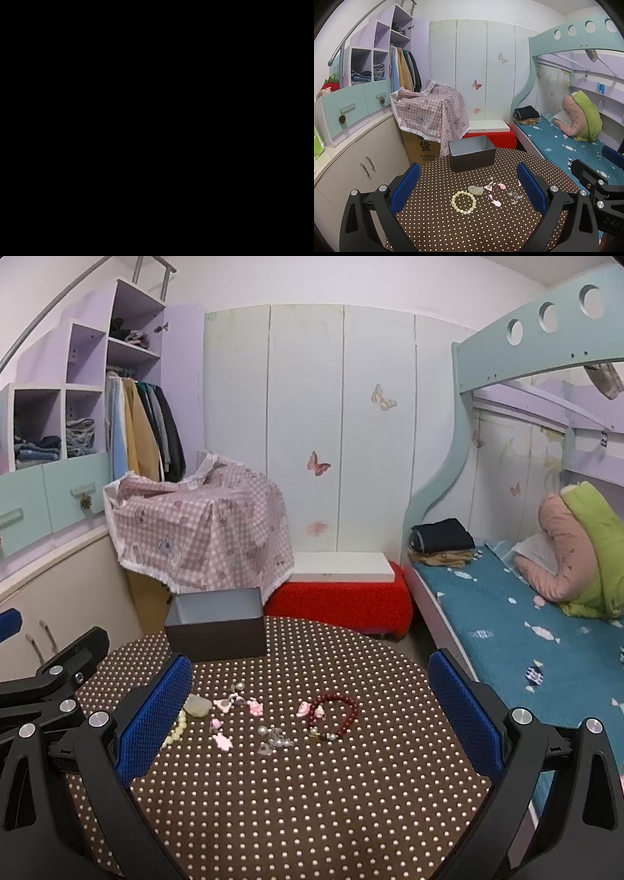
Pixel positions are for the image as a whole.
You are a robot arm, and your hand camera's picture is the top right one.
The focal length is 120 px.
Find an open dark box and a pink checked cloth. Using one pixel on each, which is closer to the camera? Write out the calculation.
Open dark box: at (472, 153), depth ≈ 35.4 cm
Pink checked cloth: at (430, 114), depth ≈ 84.6 cm
Compare the depths: 35.4 < 84.6
Closer: open dark box
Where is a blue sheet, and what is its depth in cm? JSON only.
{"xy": [566, 147], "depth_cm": 90.9}
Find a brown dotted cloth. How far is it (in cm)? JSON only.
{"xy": [449, 229], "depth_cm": 19.5}
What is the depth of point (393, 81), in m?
0.886
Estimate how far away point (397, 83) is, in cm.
91.6
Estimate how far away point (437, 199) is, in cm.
27.0
